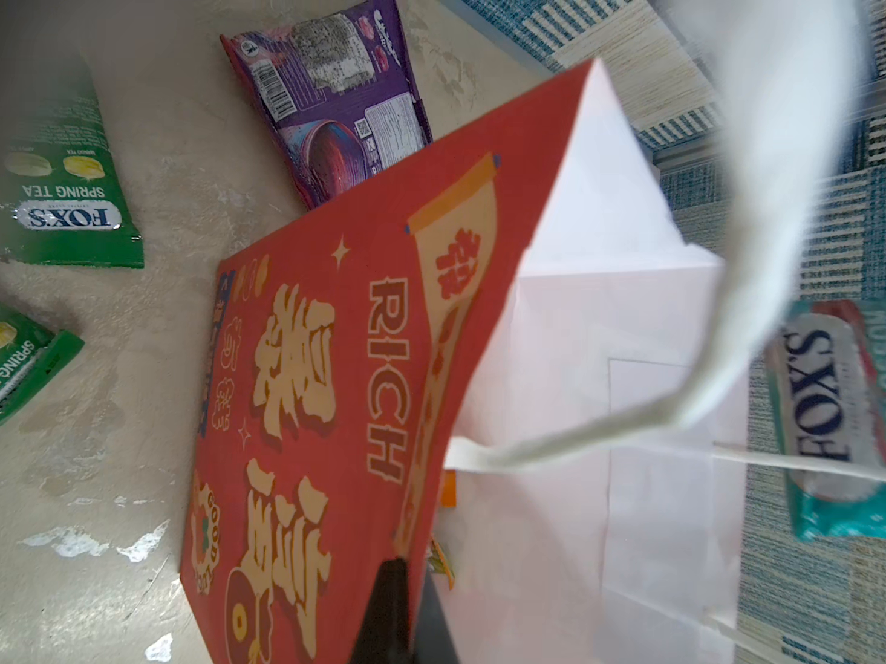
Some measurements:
Does the purple pouch appear on the left or right relative to the tool tip? left
How far past the fingertips, in the pointing direction, is the purple pouch? I need it in centimetres. 29.9 centimetres
